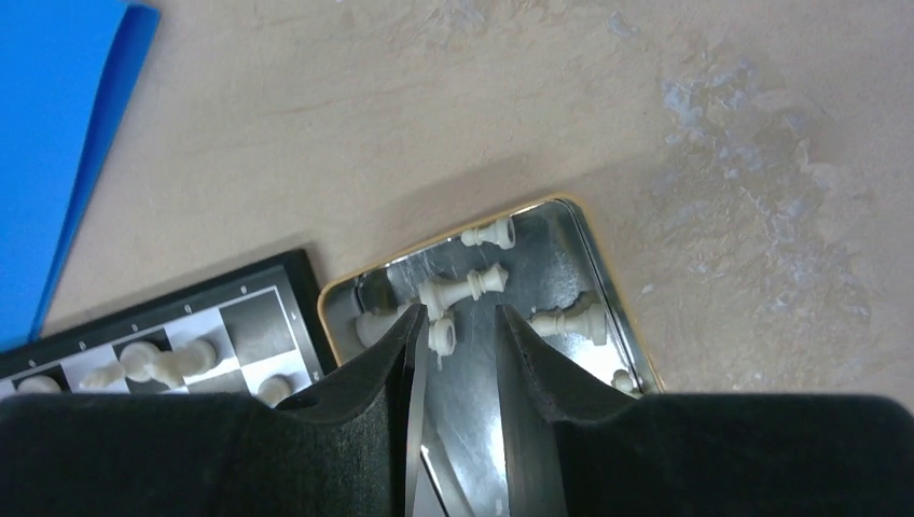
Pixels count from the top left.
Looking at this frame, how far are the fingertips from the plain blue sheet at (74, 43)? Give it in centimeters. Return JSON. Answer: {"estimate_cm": 23}
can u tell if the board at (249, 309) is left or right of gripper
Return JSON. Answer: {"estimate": "left"}
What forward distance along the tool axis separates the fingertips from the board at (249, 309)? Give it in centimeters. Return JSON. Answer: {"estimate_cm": 4}
